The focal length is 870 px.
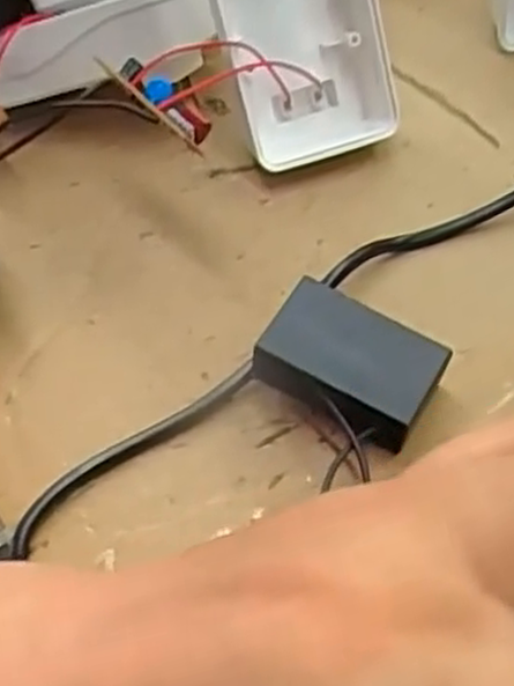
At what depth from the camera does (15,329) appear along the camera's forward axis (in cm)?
29.5

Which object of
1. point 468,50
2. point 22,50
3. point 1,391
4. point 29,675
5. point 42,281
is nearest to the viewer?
point 29,675

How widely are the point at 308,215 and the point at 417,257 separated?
0.043m

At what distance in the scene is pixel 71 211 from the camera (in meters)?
0.334

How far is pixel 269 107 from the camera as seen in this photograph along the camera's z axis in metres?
0.339

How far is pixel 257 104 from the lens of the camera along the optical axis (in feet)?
1.100

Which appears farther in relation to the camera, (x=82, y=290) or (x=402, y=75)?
(x=402, y=75)

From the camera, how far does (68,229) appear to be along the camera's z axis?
32.7 cm

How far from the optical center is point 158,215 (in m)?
0.326

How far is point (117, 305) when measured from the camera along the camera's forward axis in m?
0.295

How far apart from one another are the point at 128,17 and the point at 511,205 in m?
0.153

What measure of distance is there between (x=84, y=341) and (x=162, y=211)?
2.59 inches

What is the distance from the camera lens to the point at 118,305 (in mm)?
295

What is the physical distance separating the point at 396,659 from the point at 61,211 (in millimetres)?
265

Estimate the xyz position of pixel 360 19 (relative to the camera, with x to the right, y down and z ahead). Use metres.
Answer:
(0.038, -0.116, 0.326)

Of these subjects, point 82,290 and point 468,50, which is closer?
point 82,290

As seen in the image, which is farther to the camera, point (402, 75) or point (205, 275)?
point (402, 75)

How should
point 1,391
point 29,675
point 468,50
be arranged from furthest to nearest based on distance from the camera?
1. point 468,50
2. point 1,391
3. point 29,675

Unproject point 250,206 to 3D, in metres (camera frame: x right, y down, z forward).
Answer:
(-0.002, -0.049, 0.323)

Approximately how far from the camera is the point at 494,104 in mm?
347

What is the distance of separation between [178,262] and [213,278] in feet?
0.049

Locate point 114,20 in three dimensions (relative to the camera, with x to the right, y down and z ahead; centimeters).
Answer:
(-5.0, -11.5, 33.2)

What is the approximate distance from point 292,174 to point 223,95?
2.45 inches
